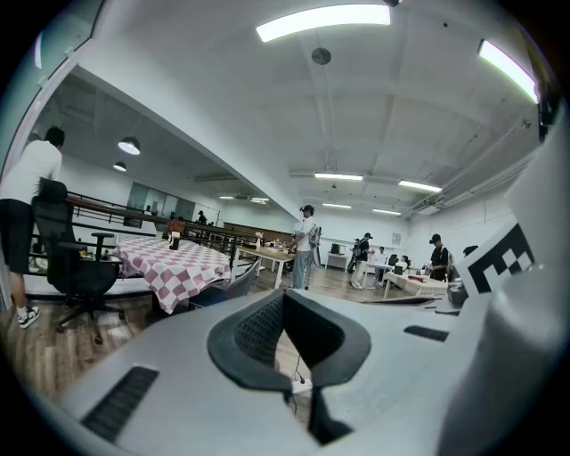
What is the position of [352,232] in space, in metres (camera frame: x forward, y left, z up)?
(5.897, -3.234, -0.318)

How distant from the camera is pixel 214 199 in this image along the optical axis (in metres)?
6.197

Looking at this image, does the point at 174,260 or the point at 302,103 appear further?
the point at 302,103

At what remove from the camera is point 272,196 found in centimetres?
396.5

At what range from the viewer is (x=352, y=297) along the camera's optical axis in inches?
102.34

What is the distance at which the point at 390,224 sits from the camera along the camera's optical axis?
5.509 meters

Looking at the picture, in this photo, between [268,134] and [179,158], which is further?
[179,158]

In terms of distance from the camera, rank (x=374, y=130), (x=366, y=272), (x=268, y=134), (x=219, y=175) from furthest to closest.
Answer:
(x=219, y=175) → (x=366, y=272) → (x=268, y=134) → (x=374, y=130)

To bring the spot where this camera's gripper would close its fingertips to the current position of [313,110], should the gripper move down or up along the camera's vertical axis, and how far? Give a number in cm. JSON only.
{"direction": "up", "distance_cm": 246.8}

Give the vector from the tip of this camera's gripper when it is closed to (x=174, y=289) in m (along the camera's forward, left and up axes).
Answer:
(0.546, 0.692, -0.347)

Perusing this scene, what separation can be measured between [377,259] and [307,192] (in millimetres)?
4120

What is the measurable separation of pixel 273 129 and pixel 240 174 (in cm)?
161.2

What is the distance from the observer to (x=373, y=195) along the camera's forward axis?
198.41 inches

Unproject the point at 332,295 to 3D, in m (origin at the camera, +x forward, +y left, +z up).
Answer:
(2.668, -1.086, -1.548)

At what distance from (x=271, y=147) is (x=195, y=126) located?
2.315 meters

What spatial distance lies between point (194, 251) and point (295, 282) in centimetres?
194.8

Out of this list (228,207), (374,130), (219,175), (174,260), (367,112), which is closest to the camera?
(174,260)

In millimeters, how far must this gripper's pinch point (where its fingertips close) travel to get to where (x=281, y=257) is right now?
2101

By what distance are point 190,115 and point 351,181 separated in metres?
4.895

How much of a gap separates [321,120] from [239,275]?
12.734 ft

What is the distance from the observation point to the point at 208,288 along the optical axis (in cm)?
115.7

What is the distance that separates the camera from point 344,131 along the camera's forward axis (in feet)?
8.647

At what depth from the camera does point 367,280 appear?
4.176 metres

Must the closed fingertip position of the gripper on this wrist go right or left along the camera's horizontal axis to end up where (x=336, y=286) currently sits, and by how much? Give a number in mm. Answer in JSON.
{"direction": "right", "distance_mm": 1451}

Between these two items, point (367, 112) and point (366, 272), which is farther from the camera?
point (366, 272)

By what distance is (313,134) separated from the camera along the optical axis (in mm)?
2950

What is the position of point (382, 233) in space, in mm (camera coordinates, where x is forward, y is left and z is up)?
(5562, -4736, -409)
